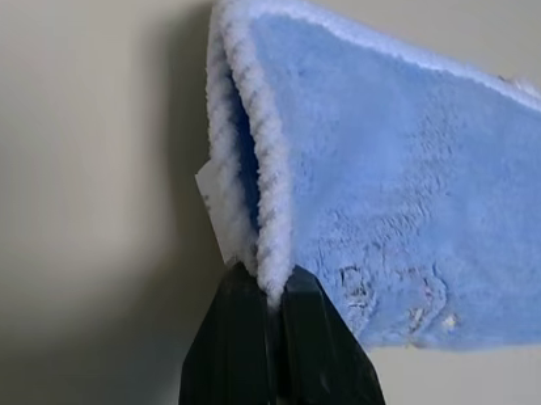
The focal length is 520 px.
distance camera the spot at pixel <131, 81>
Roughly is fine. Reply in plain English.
I'd say 6 inches.

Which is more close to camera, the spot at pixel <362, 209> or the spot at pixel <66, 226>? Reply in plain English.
The spot at pixel <66, 226>, by the look of it.

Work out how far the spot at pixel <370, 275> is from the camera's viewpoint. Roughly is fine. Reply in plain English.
I'd estimate 6 inches.

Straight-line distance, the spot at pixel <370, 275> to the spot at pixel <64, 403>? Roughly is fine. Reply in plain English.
~3 inches

